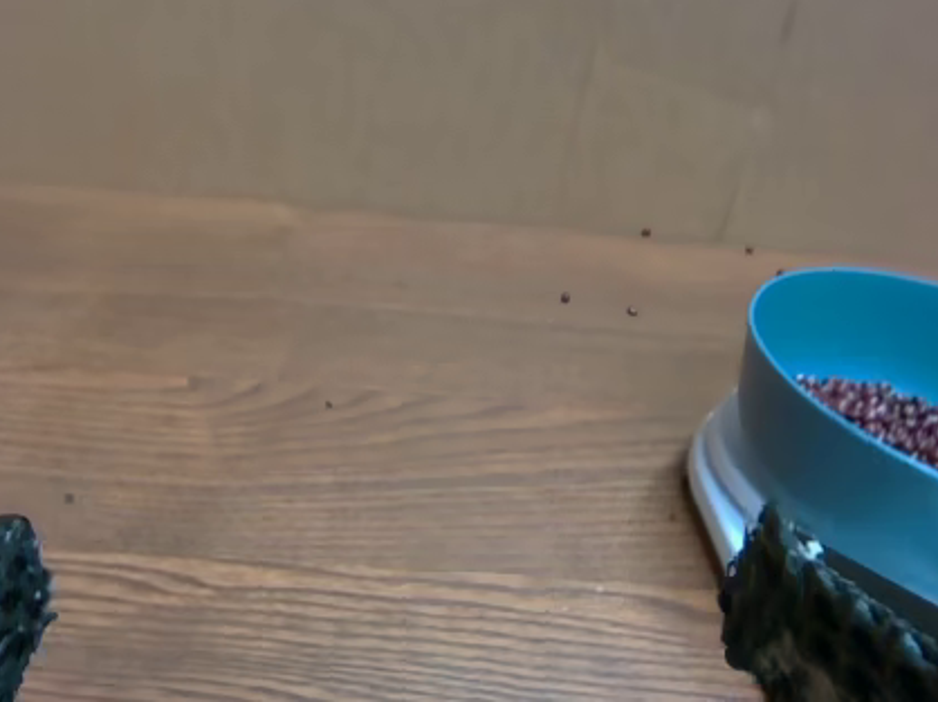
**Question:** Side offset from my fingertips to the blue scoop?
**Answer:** right 22.6 cm

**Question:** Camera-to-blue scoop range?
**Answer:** 35.8 cm

